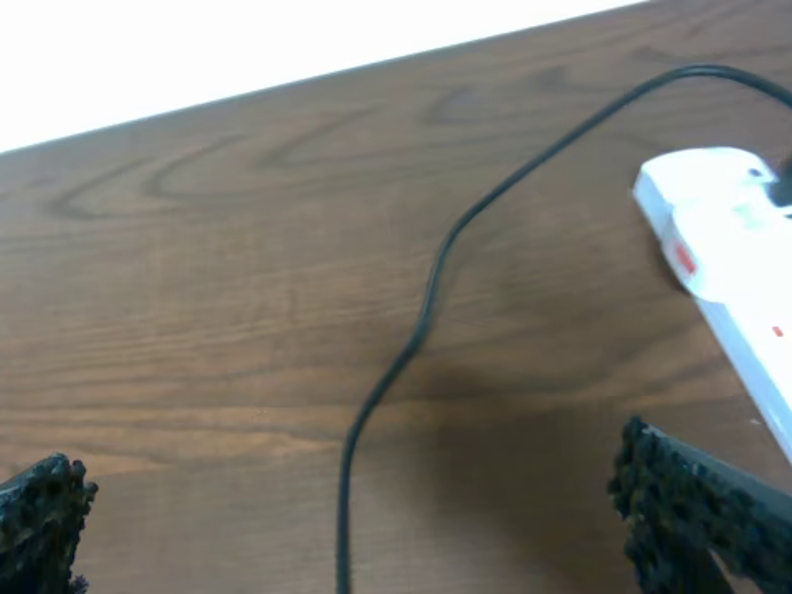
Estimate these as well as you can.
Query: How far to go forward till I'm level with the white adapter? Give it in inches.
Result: ~6.1 inches
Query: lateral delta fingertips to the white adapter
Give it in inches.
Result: right: 7.5 inches
